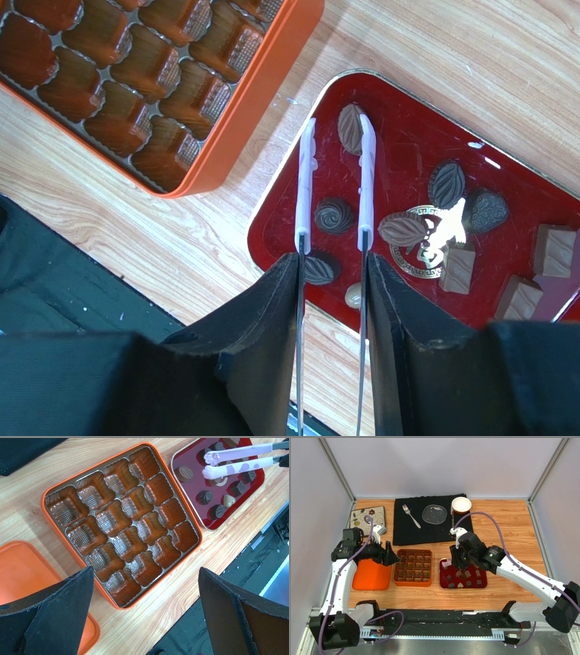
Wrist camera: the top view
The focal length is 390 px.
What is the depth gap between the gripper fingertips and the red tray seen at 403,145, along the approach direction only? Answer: That'd be 13.8 cm.
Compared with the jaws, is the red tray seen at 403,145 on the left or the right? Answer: The answer is right.
